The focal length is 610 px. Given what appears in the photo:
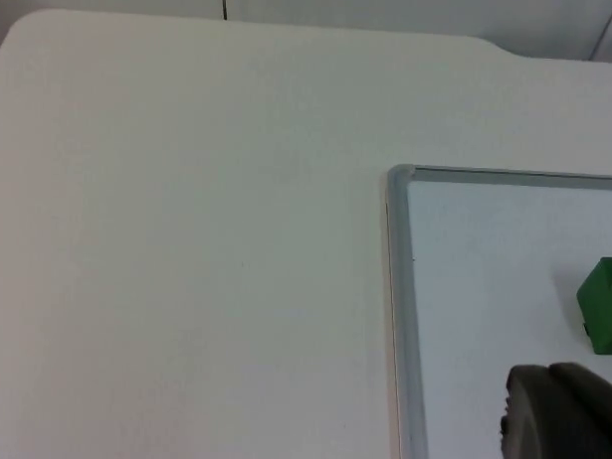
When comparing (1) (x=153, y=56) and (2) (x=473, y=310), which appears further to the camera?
(1) (x=153, y=56)

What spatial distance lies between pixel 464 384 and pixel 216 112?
0.317 metres

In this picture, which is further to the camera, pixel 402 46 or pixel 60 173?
pixel 402 46

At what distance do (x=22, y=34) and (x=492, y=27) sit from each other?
18.75 inches

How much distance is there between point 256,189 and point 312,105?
0.375 ft

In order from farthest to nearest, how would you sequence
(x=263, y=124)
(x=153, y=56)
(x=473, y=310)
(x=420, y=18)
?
1. (x=420, y=18)
2. (x=153, y=56)
3. (x=263, y=124)
4. (x=473, y=310)

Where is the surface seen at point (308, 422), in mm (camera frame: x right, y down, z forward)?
(2, 122, 384)

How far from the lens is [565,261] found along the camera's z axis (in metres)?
0.468

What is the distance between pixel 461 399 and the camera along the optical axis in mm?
397

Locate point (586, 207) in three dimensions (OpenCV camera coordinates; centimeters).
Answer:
(22.9, -1.8, 50.2)

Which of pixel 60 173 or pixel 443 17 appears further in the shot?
pixel 443 17

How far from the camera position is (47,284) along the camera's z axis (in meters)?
0.436

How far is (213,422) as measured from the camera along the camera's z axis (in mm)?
382

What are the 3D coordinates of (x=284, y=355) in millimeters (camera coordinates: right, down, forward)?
(-15, 85, 411)

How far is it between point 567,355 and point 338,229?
0.610ft

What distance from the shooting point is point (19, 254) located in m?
0.450

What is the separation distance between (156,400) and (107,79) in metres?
0.322

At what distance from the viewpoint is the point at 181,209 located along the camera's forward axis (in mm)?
484

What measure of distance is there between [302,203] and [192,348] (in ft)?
0.492

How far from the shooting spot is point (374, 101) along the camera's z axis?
57.3 centimetres

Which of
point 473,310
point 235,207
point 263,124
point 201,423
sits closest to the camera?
point 201,423

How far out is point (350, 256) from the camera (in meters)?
0.464

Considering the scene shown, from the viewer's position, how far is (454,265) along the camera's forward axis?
0.461m
